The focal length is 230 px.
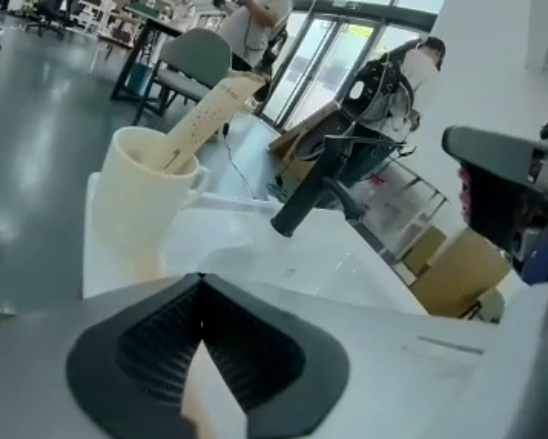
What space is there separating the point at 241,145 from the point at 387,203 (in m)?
1.648

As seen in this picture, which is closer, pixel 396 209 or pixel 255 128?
pixel 396 209

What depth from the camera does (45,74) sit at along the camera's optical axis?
39.62 inches

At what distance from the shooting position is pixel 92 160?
2.794 feet

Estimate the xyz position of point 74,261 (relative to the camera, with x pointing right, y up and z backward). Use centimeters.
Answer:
(-57.8, -16.6, -54.3)

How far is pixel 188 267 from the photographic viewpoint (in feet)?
0.765

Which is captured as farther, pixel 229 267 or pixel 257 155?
pixel 257 155

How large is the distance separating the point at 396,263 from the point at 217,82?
92.08 inches

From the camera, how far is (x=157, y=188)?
0.545 ft

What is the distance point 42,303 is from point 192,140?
626 millimetres

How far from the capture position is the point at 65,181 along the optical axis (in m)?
0.671

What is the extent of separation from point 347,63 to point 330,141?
3.927 meters

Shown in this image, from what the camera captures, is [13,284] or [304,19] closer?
[13,284]

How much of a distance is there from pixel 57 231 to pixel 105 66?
2.726m

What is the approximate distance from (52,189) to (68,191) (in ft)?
0.202

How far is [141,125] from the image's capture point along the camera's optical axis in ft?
4.592

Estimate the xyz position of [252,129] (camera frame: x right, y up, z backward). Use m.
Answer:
(-0.282, 1.349, -3.348)

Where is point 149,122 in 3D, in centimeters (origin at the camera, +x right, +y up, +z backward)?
(-95.1, 74.7, -150.9)

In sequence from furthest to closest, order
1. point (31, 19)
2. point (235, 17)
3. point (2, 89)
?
point (31, 19) → point (235, 17) → point (2, 89)

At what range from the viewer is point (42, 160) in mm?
635

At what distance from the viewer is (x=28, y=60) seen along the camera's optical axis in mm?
958

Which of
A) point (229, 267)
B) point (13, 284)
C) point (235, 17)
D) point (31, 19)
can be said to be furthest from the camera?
point (31, 19)

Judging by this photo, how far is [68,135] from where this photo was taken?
2.710 feet
